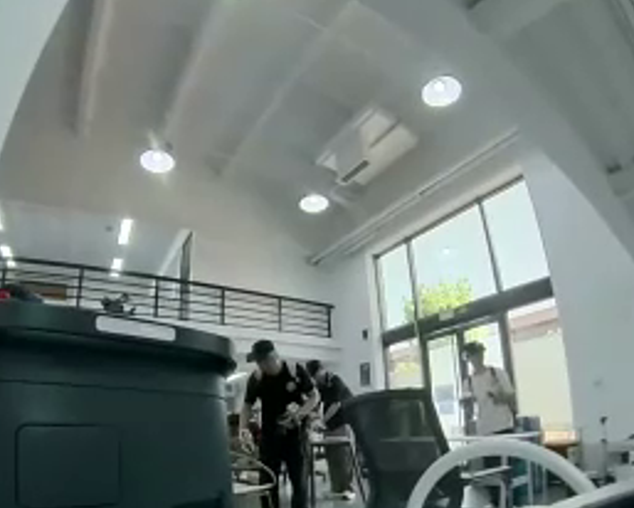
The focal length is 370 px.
**Which has the larger depth value, pixel x=114, y=457 or pixel x=230, y=297?**
Pixel x=230, y=297 lies farther out.

**What's the distance from my viewpoint to pixel x=553, y=442 in m?**
Roughly 3.56 meters.

**how far is it pixel x=230, y=297 to pixel x=326, y=299
(Unit: m)**
Around 2.19 meters.

**distance camera pixel x=20, y=393
(Unit: m)**
Estimated at 0.40 meters.

**Give me the depth of pixel x=218, y=45. (Unit: m)**
About 4.80 meters.

**Need depth of pixel x=474, y=151 from the camera. (Unit: m)**
Close to 5.48 meters.

